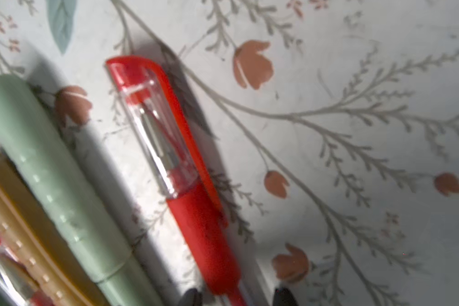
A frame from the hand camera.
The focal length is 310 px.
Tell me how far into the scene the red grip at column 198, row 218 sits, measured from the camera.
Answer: 8.4 centimetres.
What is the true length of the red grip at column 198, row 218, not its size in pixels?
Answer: 3.1 centimetres.
